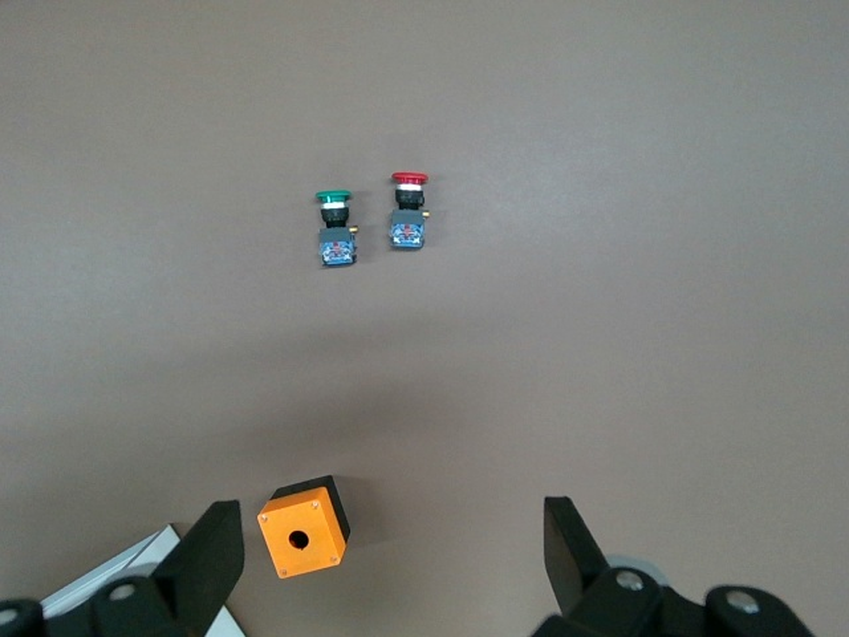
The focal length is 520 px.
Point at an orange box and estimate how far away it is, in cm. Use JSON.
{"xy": [305, 527], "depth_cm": 54.9}
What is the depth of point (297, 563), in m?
0.56
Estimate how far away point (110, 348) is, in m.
0.60
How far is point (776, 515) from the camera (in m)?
0.59
